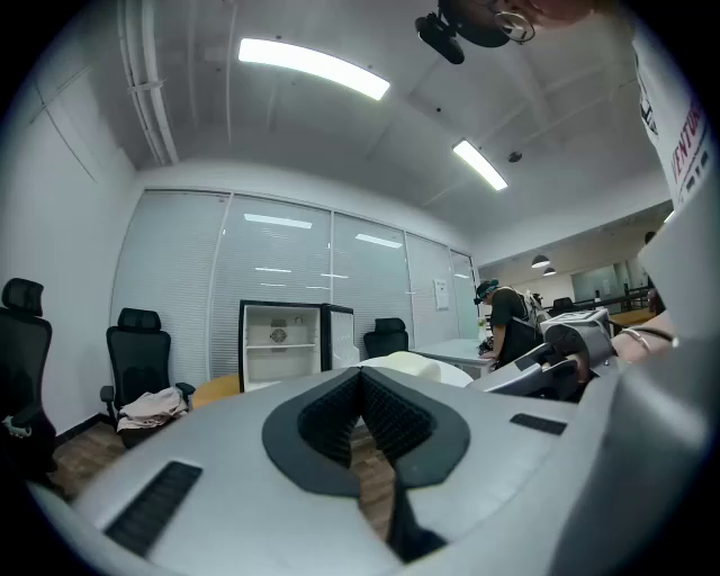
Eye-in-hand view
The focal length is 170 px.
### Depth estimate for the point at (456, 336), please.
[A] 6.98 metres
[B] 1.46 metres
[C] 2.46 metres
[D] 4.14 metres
[C] 2.46 metres

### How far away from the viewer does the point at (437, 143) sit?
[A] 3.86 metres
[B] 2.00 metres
[B] 2.00 metres

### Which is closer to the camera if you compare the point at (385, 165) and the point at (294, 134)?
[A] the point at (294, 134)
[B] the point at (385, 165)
[A] the point at (294, 134)

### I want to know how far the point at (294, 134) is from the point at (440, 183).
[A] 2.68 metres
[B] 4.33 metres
[A] 2.68 metres

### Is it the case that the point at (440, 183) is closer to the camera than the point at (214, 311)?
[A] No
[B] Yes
[A] No

